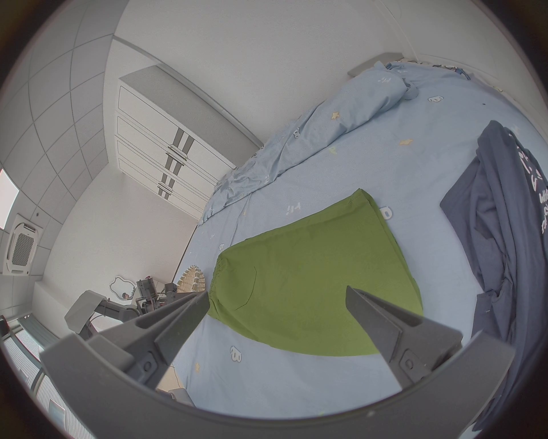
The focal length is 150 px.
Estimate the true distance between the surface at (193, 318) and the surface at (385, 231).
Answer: 26.1cm
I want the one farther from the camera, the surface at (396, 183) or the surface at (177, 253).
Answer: the surface at (177, 253)
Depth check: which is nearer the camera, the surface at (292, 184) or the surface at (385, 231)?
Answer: the surface at (385, 231)
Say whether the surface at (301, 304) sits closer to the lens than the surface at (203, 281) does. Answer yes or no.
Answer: yes
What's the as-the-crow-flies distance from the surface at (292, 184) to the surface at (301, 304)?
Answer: 37.5cm
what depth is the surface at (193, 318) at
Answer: 6.9cm
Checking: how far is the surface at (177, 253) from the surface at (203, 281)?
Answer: 279.4cm
